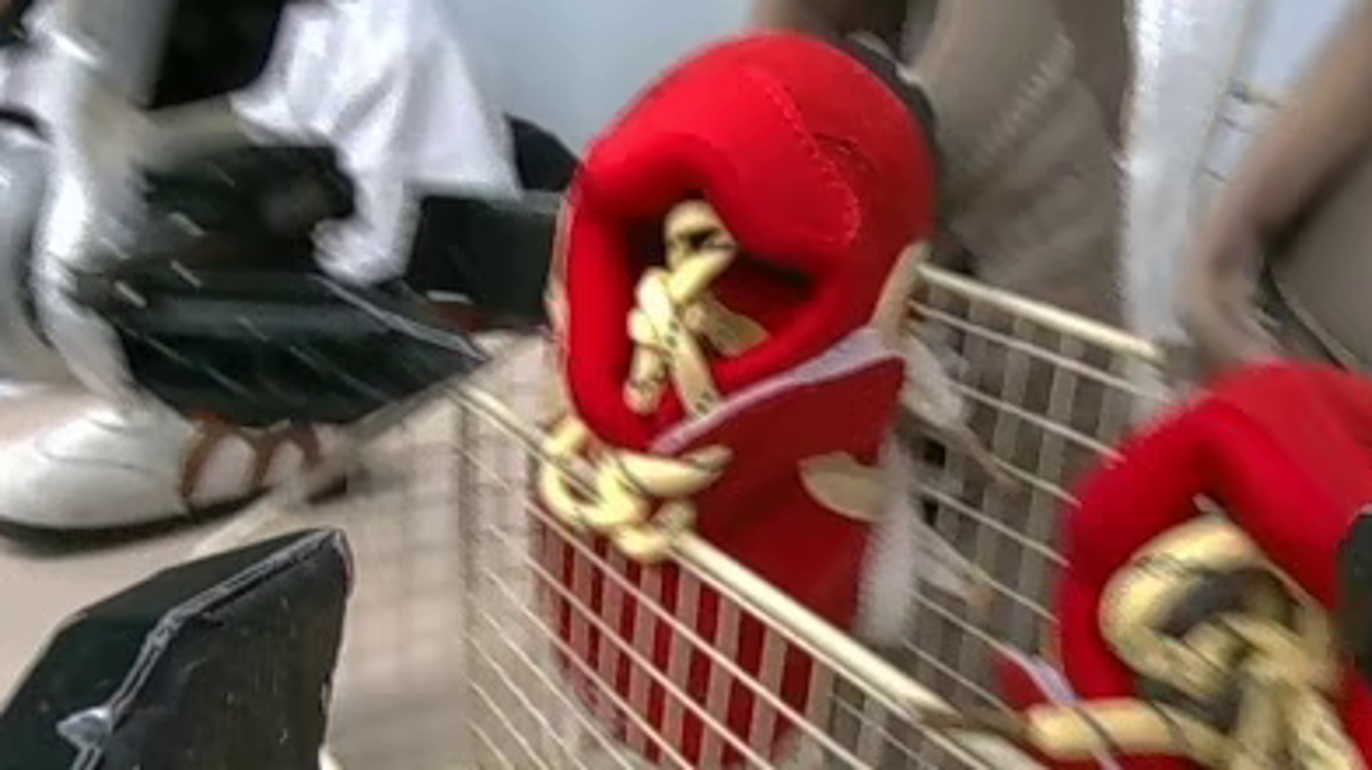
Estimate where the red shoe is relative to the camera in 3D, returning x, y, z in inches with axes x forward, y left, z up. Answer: (8.9, -0.1, 1.4)
